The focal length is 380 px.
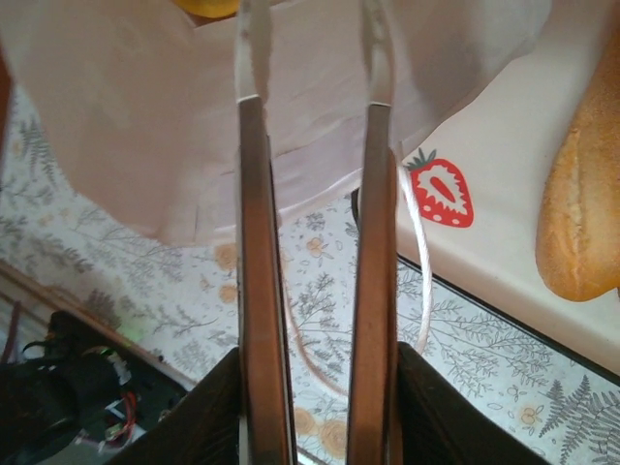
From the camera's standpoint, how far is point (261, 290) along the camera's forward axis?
0.081 m

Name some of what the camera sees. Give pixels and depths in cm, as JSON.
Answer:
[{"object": "oval loaf", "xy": [581, 194], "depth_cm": 22.6}]

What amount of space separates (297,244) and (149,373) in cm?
23.0

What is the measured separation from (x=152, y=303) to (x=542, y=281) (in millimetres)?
373

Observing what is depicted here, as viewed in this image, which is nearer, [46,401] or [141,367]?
[46,401]

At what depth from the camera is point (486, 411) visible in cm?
30.3

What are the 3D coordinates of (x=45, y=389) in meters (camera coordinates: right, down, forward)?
(-0.238, 0.137, 0.333)

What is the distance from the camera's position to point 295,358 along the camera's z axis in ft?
1.173

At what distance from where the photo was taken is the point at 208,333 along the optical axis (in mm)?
390

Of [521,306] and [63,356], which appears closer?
[521,306]

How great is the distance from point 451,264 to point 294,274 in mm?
138

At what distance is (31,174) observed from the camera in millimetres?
454

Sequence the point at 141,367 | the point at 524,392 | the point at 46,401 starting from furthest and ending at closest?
the point at 141,367
the point at 46,401
the point at 524,392

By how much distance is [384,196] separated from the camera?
9.0 centimetres

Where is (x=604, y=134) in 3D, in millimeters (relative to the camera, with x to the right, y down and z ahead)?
(169, -59, 215)

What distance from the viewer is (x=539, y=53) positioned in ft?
0.852

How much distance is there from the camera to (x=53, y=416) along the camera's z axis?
1.072ft

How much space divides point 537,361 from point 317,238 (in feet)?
0.652
